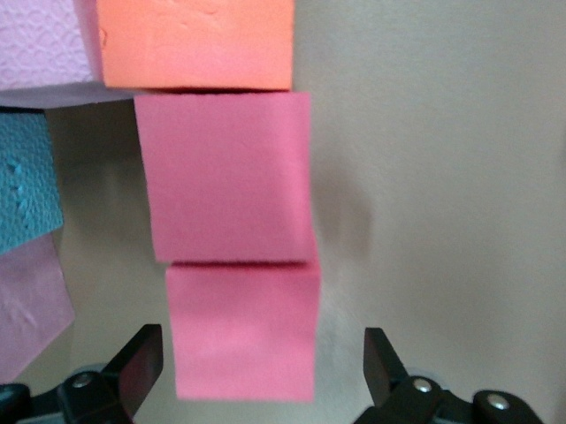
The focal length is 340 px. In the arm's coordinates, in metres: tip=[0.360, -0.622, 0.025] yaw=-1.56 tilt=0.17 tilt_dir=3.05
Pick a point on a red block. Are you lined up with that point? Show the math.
Red block: at (243, 332)
Where the gripper would land: (264, 345)
Offset right in the picture ≈ -0.006 m
Offset up in the picture ≈ 0.023 m
Picture right, in the arm's axes = (cos(yaw), sin(yaw)) = (cos(-1.56), sin(-1.56)) = (0.011, -1.000)
Picture up, in the arm's axes = (-sin(yaw), cos(yaw)) = (1.000, 0.011)
Move = offset right * picture right + offset up * picture up = -0.006 * (0.011, -1.000) + 0.023 * (1.000, 0.011) = (0.023, 0.006) m
Target = tip + move = (0.360, -0.622) + (0.023, 0.006) = (0.383, -0.616) m
Length of the move = sqrt(0.023^2 + 0.006^2) = 0.024 m
Lined up (within 0.02 m)? 0.024 >= 0.02, so no
